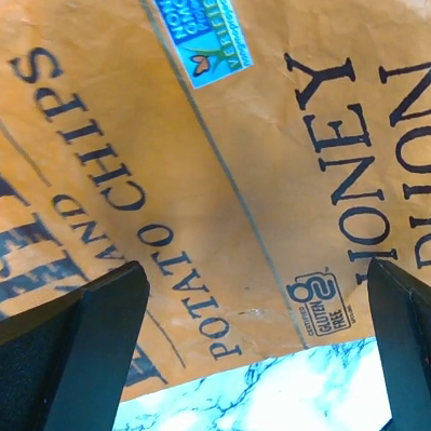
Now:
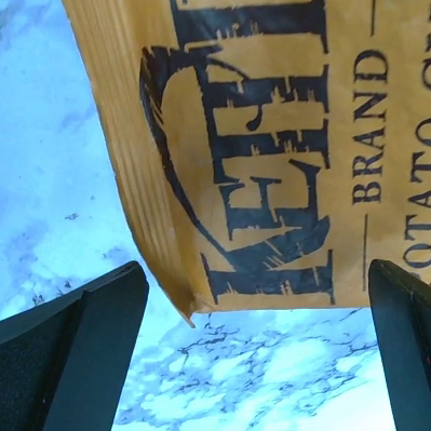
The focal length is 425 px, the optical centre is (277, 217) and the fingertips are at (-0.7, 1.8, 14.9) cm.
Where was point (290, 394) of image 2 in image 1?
out of view
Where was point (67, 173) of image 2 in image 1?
out of view
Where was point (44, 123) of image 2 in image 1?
out of view
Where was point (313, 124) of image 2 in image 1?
[57, 256]
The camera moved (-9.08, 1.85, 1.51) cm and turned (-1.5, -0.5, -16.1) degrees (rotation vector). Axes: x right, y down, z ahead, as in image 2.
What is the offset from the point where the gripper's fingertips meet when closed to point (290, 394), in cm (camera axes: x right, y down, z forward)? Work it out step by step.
Match in image 1: out of view, so can't triangulate
Depth by eye ≈ 23.6 cm
Right of the camera = (x − centre x) × depth / focal length = (290 − 277) × 23.6 / 425 = 0.7 cm
Down from the camera = (y − centre y) × depth / focal length = (394 − 217) × 23.6 / 425 = 9.8 cm
Offset = (right, down, depth) − fingertips = (0.7, 9.8, 23.6) − (-0.7, 1.8, 14.9) = (1.4, 8.0, 8.7) cm
Between the fingers? no
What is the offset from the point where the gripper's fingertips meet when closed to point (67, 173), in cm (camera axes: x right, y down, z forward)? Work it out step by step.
Match in image 1: out of view, so can't triangulate
Depth by eye ≈ 16.3 cm
Right of the camera = (x − centre x) × depth / focal length = (67 − 277) × 16.3 / 425 = -8.1 cm
Down from the camera = (y − centre y) × depth / focal length = (173 − 217) × 16.3 / 425 = -1.7 cm
Offset = (right, down, depth) − fingertips = (-8.1, -1.7, 16.3) − (-0.7, 1.8, 14.9) = (-7.4, -3.5, 1.4) cm
Between the fingers? no
